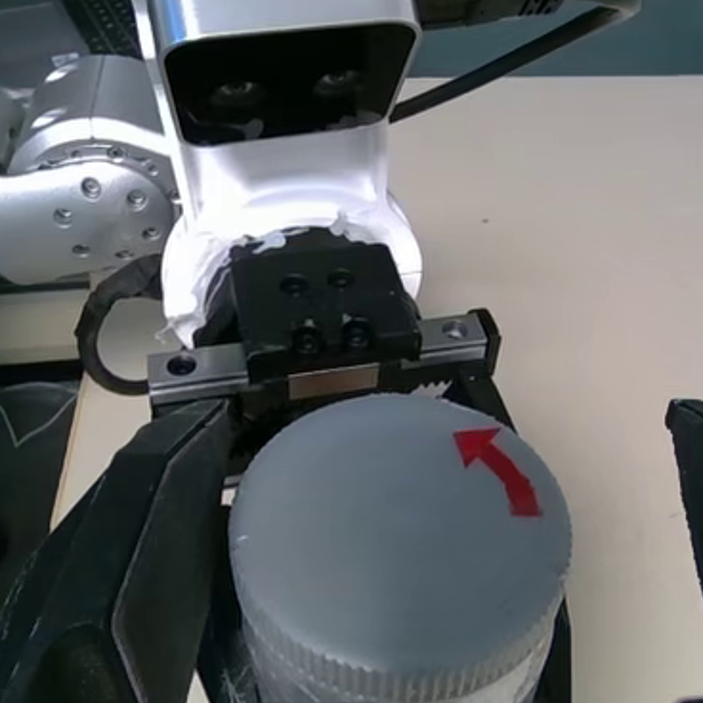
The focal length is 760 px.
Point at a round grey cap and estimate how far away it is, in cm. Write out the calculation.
Location: (400, 535)
Edges: (232, 551), (570, 551)
Size in pixels = 570 - 232 = 338 px
True size ~ 4.6 cm
Distance = focal length * true size / size in pixels = 760 * 4.6 / 338 = 10.3 cm
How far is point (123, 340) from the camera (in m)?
0.410
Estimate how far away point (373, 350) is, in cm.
14.9
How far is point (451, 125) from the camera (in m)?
0.611
